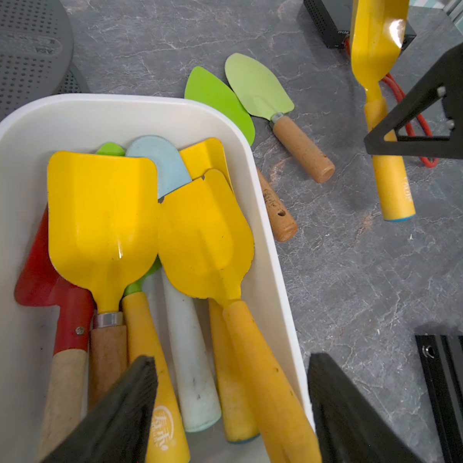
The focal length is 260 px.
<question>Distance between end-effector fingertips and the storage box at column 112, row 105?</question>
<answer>170 mm</answer>
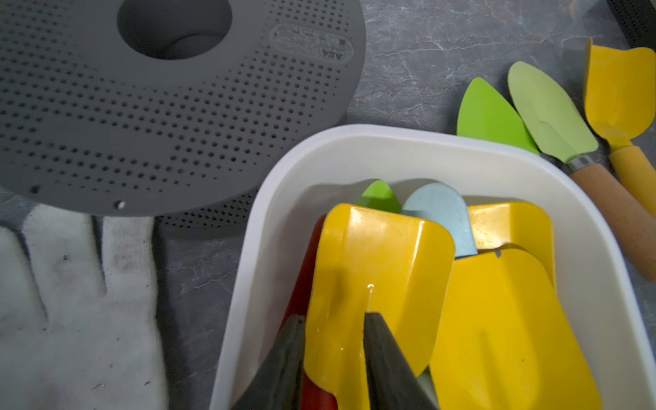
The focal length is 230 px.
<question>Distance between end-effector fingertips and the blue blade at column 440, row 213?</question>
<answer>80 mm</answer>
